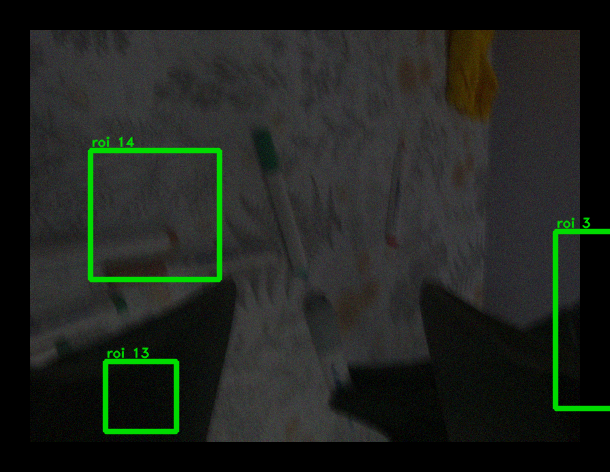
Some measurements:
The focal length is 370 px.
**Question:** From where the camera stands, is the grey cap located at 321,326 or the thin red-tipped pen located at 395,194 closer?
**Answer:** Looks like the grey cap.

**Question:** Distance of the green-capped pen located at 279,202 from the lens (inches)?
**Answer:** It's 11.4 in away.

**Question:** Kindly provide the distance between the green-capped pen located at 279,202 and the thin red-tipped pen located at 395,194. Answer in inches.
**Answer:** Somewhere around 6.5 in.

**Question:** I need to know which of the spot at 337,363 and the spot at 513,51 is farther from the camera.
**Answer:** The spot at 513,51, I'd say.

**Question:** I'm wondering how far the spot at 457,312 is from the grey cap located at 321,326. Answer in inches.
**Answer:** They're about 2.8 in apart.

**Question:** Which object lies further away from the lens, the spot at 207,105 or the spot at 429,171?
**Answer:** The farther one is the spot at 429,171.

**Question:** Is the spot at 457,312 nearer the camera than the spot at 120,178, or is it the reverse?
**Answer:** The spot at 457,312 is the nearer one.

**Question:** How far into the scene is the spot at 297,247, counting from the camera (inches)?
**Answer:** Looks like 12.0 in.

